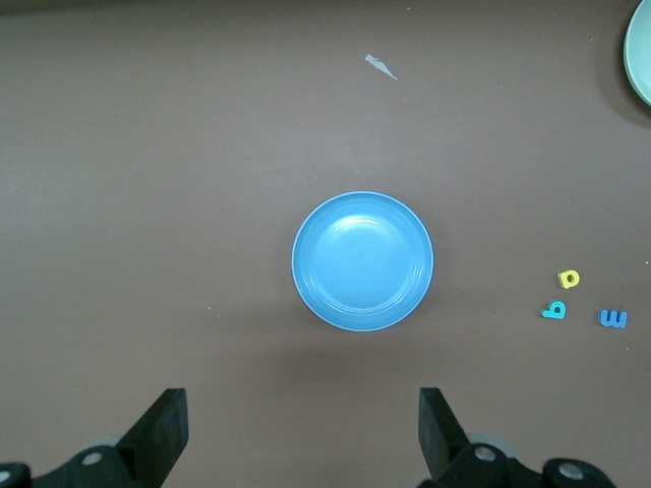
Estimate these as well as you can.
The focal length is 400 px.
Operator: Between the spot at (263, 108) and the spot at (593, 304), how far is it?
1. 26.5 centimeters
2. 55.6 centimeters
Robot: 2
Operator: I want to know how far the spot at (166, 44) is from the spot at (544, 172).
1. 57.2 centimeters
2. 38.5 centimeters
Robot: 1
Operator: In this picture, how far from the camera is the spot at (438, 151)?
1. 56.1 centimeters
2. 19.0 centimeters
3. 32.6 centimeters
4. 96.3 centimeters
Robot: 1
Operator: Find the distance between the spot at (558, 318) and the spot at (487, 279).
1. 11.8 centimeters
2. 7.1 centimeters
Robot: 1
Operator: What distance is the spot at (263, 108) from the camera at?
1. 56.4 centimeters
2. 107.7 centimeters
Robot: 1
